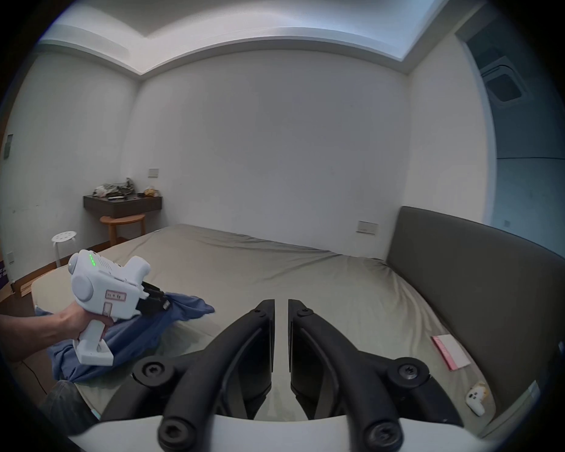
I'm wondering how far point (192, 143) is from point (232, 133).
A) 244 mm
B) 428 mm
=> B)
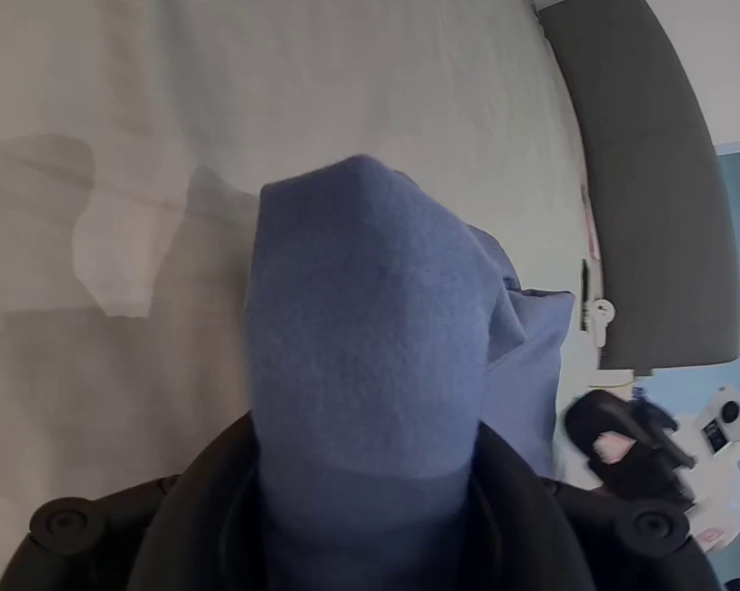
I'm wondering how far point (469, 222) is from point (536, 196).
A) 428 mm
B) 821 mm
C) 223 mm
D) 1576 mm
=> C)
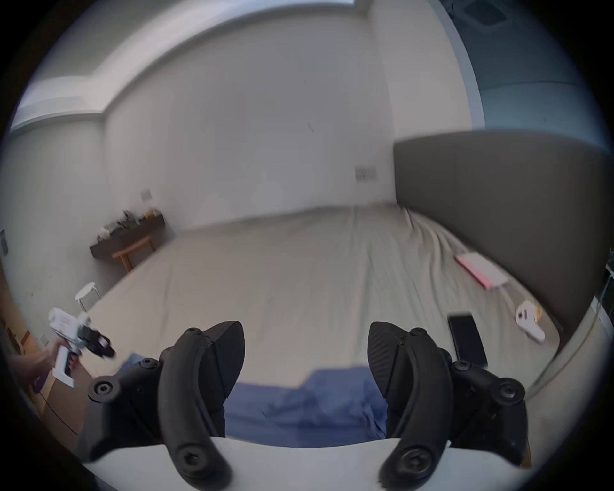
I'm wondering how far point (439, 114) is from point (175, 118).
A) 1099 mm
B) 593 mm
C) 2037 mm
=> C)
